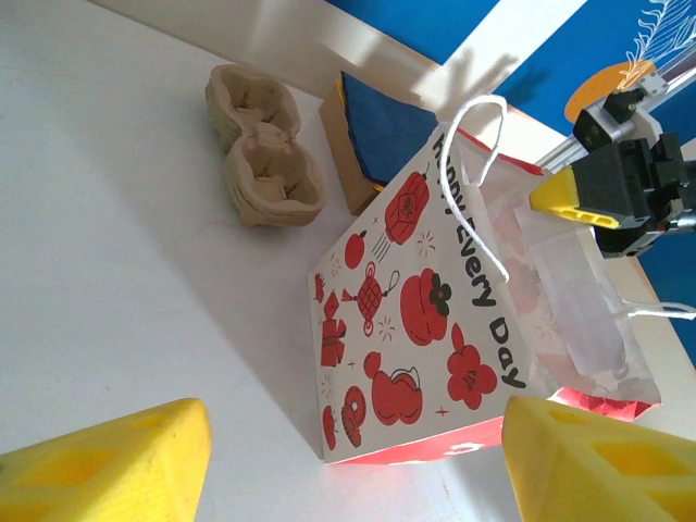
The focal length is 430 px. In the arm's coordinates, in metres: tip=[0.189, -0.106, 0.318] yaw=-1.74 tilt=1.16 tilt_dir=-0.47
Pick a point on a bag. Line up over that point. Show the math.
Bag: at (426, 339)
Spot straight below the gripper: (119, 518)
Offset right in the picture ≈ 0.145 m
Offset up in the picture ≈ 0.105 m
Picture right, in the arm's axes = (cos(yaw), sin(yaw)) = (cos(-1.74), sin(-1.74)) = (-0.168, -0.986)
Picture up, in the arm's axes = (-sin(yaw), cos(yaw)) = (0.986, -0.168)
Move = offset right * picture right + offset up * picture up = 0.145 * (-0.168, -0.986) + 0.105 * (0.986, -0.168) = (0.079, -0.161) m
Target = tip + move = (0.189, -0.106) + (0.079, -0.161) = (0.268, -0.267) m
Length of the move = sqrt(0.079^2 + (-0.161)^2) = 0.179 m
Lined up before the move (within 0.02 m)? 0.179 >= 0.02, so no
